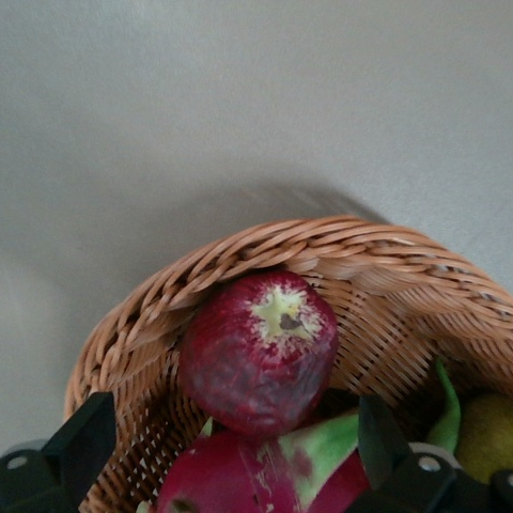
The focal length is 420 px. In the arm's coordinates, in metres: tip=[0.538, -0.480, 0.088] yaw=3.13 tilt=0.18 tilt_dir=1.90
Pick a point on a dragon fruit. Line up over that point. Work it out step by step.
Dragon fruit: at (238, 481)
Spot straight below the gripper: (237, 411)
Gap right in the picture ≈ -0.001 m
Gap up in the picture ≈ -0.038 m
Picture right, in the arm's axes = (cos(yaw), sin(yaw)) = (cos(3.13), sin(3.13)) = (-1.000, 0.012)
Picture up, in the arm's axes = (-sin(yaw), cos(yaw)) = (-0.012, -1.000)
Move = gap right × picture right + gap up × picture up = -0.001 × (-1.000, 0.012) + (-0.038) × (-0.012, -1.000) = (0.001, 0.038) m
Target = tip + move = (0.538, -0.480) + (0.001, 0.038) = (0.539, -0.442) m
Distance to move = √(0.001² + 0.038²) = 0.038 m
Lined up before moving (within 0.02 m)? 0.038 ≥ 0.02, so no
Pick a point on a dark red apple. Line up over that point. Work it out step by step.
Dark red apple: at (258, 353)
Spot straight below the gripper: (237, 411)
Gap right in the picture ≈ 0.010 m
Gap up in the picture ≈ 0.026 m
Picture right, in the arm's axes = (cos(yaw), sin(yaw)) = (cos(3.13), sin(3.13)) = (-1.000, 0.012)
Picture up, in the arm's axes = (-sin(yaw), cos(yaw)) = (-0.012, -1.000)
Move = gap right × picture right + gap up × picture up = 0.010 × (-1.000, 0.012) + 0.026 × (-0.012, -1.000) = (-0.010, -0.026) m
Target = tip + move = (0.538, -0.480) + (-0.010, -0.026) = (0.528, -0.506) m
Distance to move = √((-0.010)² + (-0.026)²) = 0.028 m
Lined up before moving (within 0.02 m)? 0.028 ≥ 0.02, so no
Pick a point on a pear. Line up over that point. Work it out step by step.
Pear: at (500, 434)
Spot straight below the gripper: (237, 411)
Gap right in the picture ≈ 0.137 m
Gap up in the picture ≈ -0.043 m
Picture right, in the arm's axes = (cos(yaw), sin(yaw)) = (cos(3.13), sin(3.13)) = (-1.000, 0.012)
Picture up, in the arm's axes = (-sin(yaw), cos(yaw)) = (-0.012, -1.000)
Move = gap right × picture right + gap up × picture up = 0.137 × (-1.000, 0.012) + (-0.043) × (-0.012, -1.000) = (-0.136, 0.045) m
Target = tip + move = (0.538, -0.480) + (-0.136, 0.045) = (0.402, -0.435) m
Distance to move = √((-0.136)² + 0.045²) = 0.143 m
Lined up before moving (within 0.02 m)? 0.143 ≥ 0.02, so no
